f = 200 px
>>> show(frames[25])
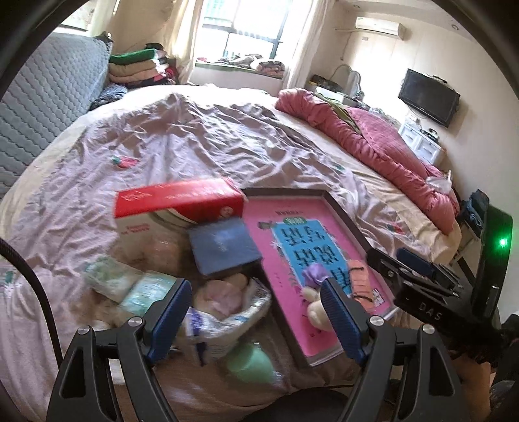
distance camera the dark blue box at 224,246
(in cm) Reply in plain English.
22.9 centimetres.

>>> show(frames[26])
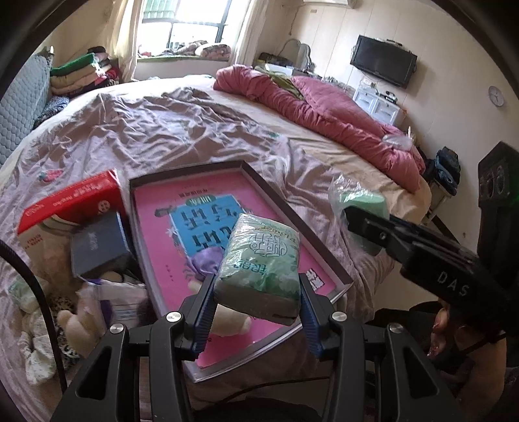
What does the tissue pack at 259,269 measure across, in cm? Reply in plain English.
It's about 4.4 centimetres across.

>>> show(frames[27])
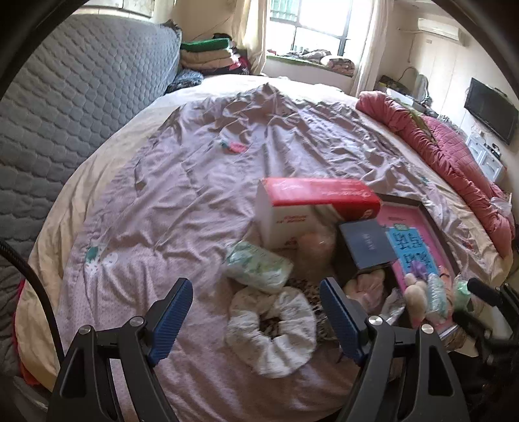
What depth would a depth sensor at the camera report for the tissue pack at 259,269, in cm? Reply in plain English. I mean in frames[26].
10.4 centimetres.

